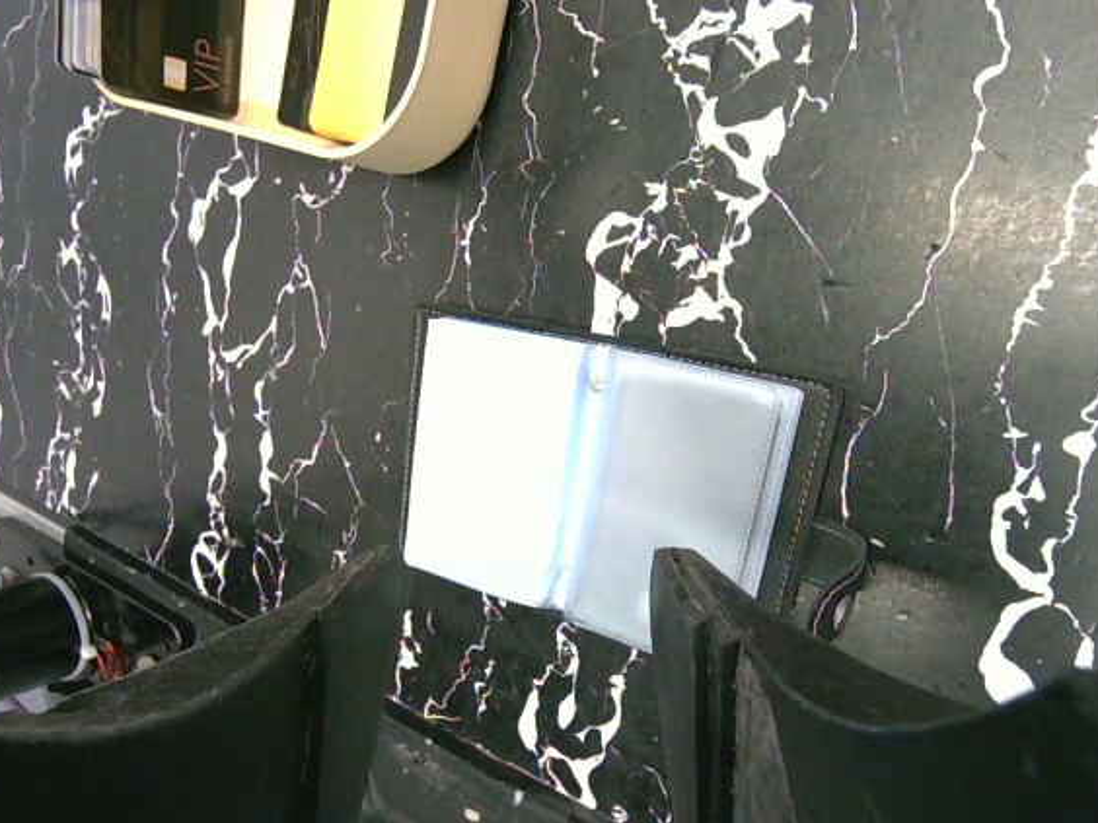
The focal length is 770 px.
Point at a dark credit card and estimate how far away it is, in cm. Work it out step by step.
Pixel: (168, 49)
Edge pixels: (102, 58), (240, 58)
Size in pixels = 240 - 102 = 138 px
Actual size ≈ 5.2 cm
Distance from the camera = focal length * actual size / size in pixels = 770 * 5.2 / 138 = 29.0 cm
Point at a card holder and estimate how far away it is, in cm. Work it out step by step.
Pixel: (571, 456)
Edge pixels: (412, 450), (809, 531)
Size in pixels = sqrt((809 - 412)^2 + (531 - 450)^2) = 405 px
Actual size ≈ 14.6 cm
Distance from the camera = focal length * actual size / size in pixels = 770 * 14.6 / 405 = 27.8 cm
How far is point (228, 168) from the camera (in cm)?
33.9
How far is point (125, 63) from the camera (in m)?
0.294
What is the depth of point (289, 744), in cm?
8.4
